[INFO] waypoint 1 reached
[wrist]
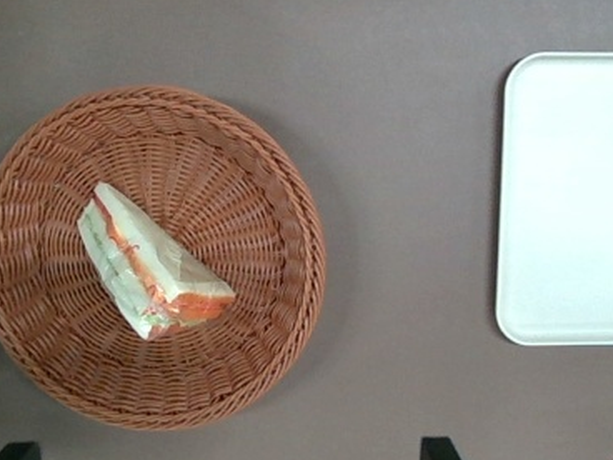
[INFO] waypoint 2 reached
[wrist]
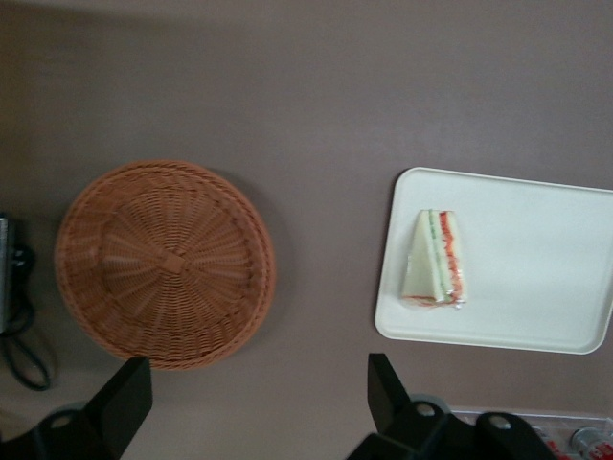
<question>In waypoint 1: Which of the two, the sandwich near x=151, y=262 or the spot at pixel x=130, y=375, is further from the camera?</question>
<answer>My answer is the spot at pixel x=130, y=375.</answer>
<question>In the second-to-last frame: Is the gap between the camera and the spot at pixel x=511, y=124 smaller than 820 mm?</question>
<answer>yes</answer>
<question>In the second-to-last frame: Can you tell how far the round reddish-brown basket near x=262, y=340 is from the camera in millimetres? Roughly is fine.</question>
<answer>It's about 583 mm away.</answer>
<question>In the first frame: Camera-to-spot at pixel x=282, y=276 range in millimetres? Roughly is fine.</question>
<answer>The camera is 584 mm from the spot at pixel x=282, y=276.</answer>
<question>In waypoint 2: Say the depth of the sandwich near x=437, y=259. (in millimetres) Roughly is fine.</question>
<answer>The sandwich near x=437, y=259 sits about 506 mm away.</answer>
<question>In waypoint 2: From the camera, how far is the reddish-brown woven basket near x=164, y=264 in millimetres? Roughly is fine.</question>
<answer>The depth is 541 mm.</answer>
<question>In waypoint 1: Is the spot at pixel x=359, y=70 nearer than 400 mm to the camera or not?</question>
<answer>no</answer>
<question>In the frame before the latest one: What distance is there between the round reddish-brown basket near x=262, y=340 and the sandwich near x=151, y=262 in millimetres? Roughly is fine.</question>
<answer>Roughly 143 mm.</answer>
